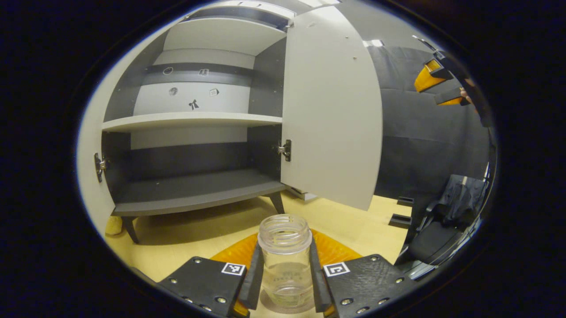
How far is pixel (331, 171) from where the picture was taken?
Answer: roughly 270 mm
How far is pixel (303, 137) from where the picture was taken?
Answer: roughly 325 mm
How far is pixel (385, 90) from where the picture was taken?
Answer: roughly 647 mm
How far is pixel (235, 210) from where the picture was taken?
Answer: roughly 404 mm
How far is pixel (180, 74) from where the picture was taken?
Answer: roughly 344 mm
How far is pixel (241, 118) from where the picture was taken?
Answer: roughly 289 mm
